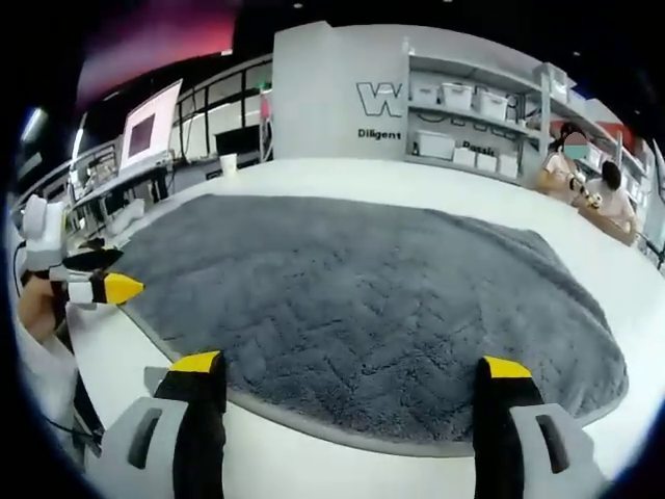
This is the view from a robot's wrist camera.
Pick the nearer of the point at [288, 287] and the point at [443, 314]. point at [443, 314]
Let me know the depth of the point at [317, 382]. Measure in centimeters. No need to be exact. 10
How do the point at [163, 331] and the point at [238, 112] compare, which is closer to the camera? point at [163, 331]
